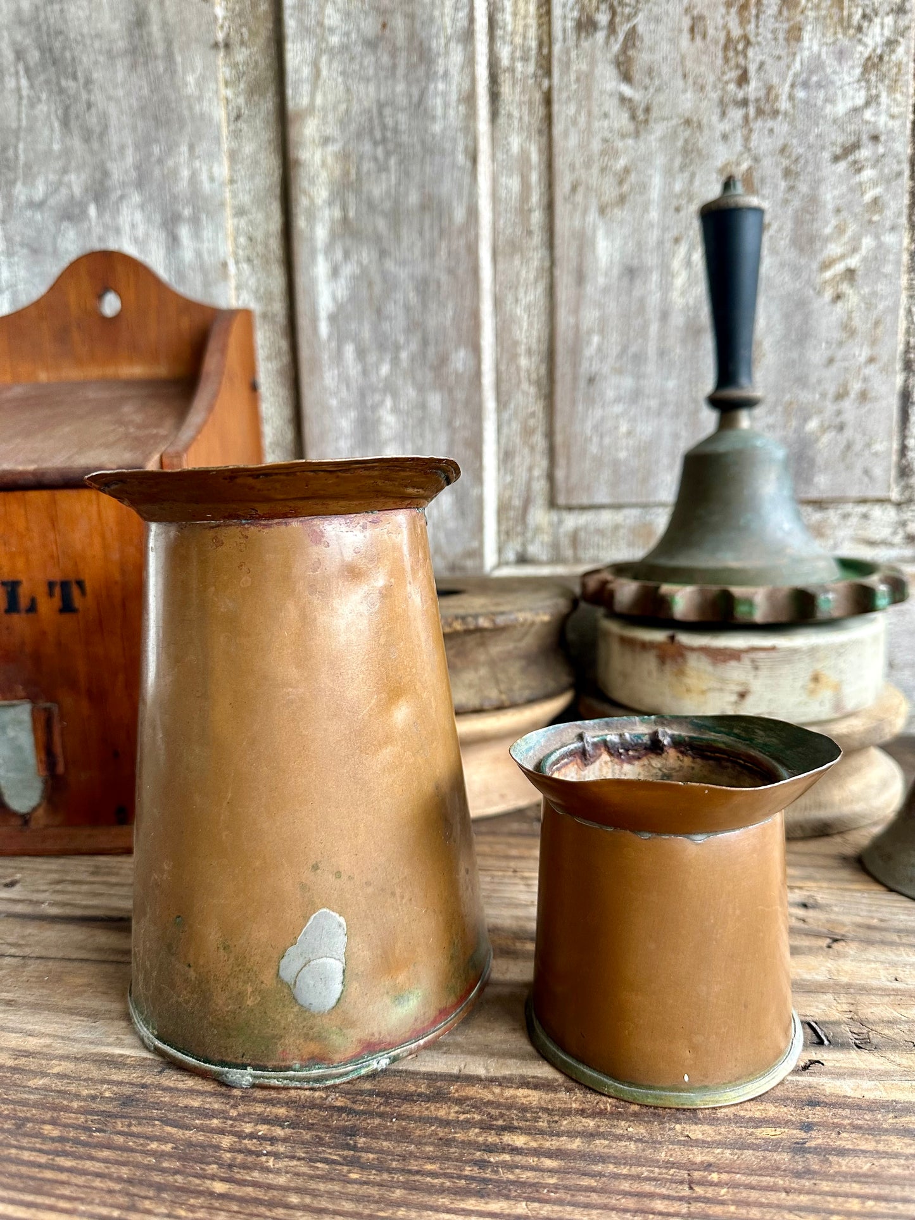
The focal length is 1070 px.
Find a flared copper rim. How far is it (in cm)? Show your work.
Position in the image: (280, 487)
Edges: (89, 484), (459, 476)
Size in the image = √((459 − 89)² + (484 − 476)²) = 370 px
Actual size ≈ 10.3 cm
Distance = focal length × actual size ÷ size in the image = 1070 × 10.3 ÷ 370 = 29.8 cm
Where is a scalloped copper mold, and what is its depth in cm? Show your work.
Position in the image: (748, 598)
Edges: (582, 596), (907, 593)
Size in the image = √((907 − 582)² + (596 − 593)²) = 325 px
Actual size ≈ 13.3 cm
Distance = focal length × actual size ÷ size in the image = 1070 × 13.3 ÷ 325 = 43.8 cm
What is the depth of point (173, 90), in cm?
57.5
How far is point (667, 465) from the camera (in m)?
0.587
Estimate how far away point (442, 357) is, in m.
0.583
